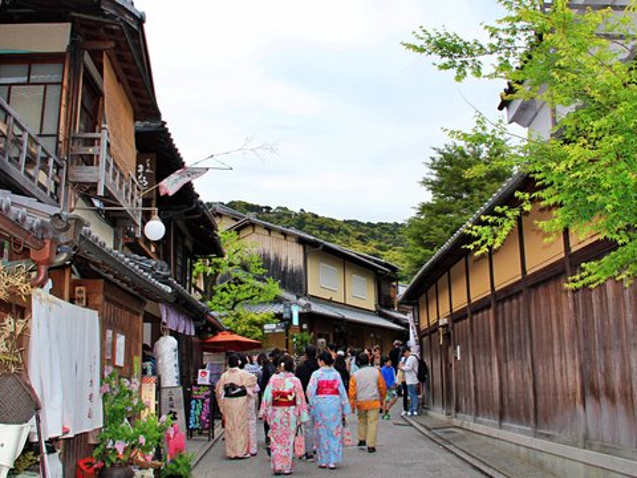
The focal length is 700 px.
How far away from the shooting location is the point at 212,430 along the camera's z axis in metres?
17.7

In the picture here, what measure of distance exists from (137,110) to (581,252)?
9.52 meters

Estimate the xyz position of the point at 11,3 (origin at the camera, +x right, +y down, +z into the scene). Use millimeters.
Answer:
(-4996, -3831, 11353)

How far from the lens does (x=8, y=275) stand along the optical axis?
5736 mm

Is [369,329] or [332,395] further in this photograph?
[369,329]

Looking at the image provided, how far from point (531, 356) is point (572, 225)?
6917 millimetres

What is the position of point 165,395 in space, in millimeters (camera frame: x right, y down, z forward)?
(-2884, 2935, 13106)

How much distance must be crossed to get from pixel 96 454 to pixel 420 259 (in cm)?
3032

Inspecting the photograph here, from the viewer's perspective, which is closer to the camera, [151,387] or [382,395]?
[151,387]

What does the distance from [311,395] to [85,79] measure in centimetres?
716

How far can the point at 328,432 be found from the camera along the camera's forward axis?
1280 centimetres

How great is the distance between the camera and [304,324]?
34477mm

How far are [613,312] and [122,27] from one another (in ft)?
29.2

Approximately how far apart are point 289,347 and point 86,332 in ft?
84.5

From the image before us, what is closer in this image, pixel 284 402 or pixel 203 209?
pixel 284 402

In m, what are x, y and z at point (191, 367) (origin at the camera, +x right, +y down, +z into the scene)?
(-4.23, 4.28, 23.24)

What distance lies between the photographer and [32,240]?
230 inches

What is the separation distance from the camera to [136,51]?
12657 mm

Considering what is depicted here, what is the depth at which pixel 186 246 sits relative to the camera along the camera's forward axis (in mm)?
24327

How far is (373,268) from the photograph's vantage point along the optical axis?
146 ft

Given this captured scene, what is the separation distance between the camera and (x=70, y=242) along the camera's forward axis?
6.36 meters

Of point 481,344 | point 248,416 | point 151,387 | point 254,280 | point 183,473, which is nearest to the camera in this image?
point 183,473

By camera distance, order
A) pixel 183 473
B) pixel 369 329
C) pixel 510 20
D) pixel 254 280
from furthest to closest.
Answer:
pixel 369 329 → pixel 254 280 → pixel 183 473 → pixel 510 20
